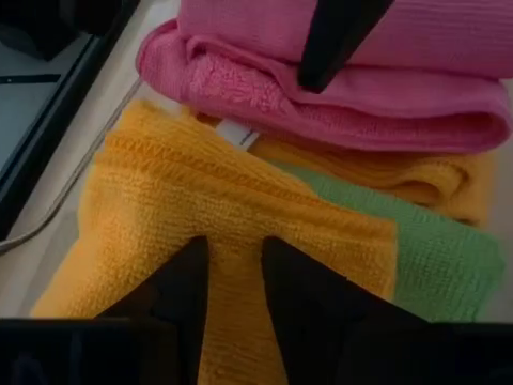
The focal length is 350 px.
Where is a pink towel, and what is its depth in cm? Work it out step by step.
Pixel: (384, 110)
Edges: (137, 62), (510, 131)
Apparent size = √((510 − 137)² + (131 − 62)²) = 379 px
True size ≈ 15.8 cm
Depth = focal length × true size / apparent size = 350 × 15.8 / 379 = 14.6 cm
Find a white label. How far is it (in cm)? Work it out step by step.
Pixel: (239, 135)
Edges: (217, 125), (253, 142)
Apparent size = √((253 − 217)² + (142 − 125)²) = 40 px
True size ≈ 2.0 cm
Depth = focal length × true size / apparent size = 350 × 2.0 / 40 = 17.5 cm
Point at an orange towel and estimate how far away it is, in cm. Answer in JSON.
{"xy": [177, 187], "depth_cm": 10.5}
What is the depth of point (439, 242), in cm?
11.8
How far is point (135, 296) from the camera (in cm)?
6.7
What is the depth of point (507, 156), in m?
0.187
